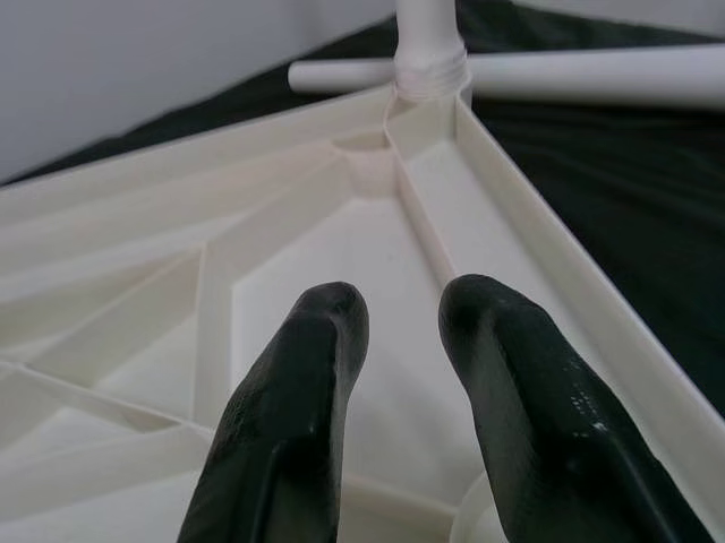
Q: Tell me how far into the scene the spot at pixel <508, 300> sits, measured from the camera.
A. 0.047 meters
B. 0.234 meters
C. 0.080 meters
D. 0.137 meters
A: C
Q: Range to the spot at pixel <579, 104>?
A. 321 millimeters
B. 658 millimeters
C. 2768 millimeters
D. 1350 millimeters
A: A
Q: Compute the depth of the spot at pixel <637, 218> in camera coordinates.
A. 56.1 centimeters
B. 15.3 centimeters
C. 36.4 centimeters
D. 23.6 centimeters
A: D
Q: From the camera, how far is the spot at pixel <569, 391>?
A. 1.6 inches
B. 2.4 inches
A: B
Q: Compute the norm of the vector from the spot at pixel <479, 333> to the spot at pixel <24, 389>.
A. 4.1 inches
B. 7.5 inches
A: B
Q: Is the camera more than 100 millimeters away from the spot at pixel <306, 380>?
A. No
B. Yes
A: A
